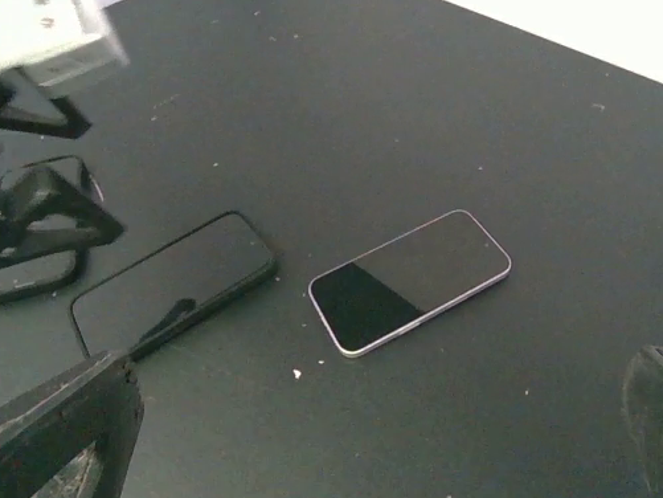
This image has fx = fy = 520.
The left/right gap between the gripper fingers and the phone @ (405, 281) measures 0.9 in right.
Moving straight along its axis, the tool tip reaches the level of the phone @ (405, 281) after 10.0 in.
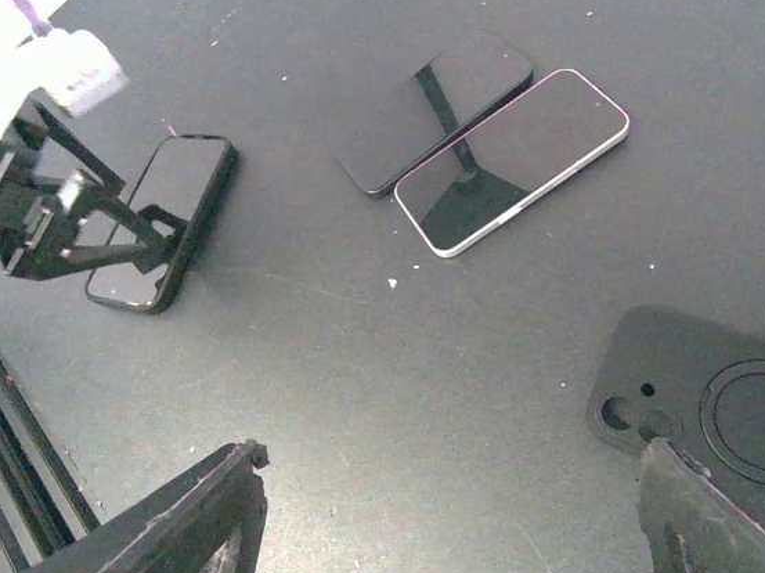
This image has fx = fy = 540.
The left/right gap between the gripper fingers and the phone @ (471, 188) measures 0.6 in right.
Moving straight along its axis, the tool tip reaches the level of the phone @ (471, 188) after 10.5 in.
